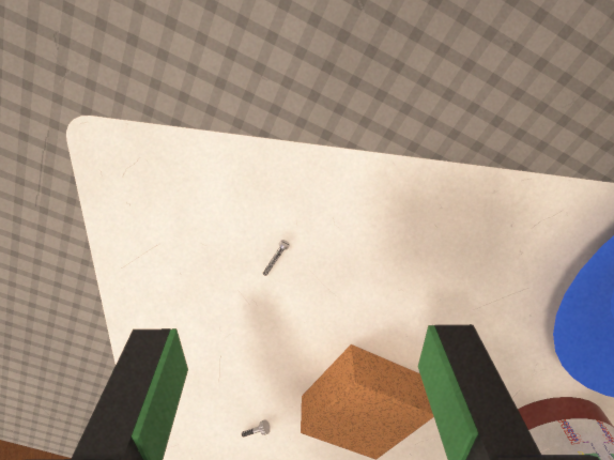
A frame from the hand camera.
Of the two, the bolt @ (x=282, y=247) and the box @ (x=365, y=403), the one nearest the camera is the bolt.
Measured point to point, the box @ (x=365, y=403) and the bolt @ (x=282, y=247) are 10.7 cm apart.
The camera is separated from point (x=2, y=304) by 21.6 cm.
